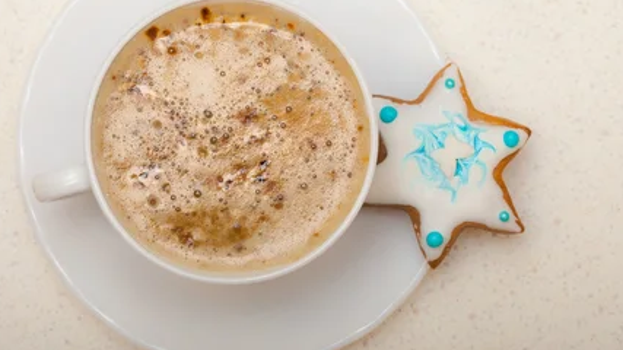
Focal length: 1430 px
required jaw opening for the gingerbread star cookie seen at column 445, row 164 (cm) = 6
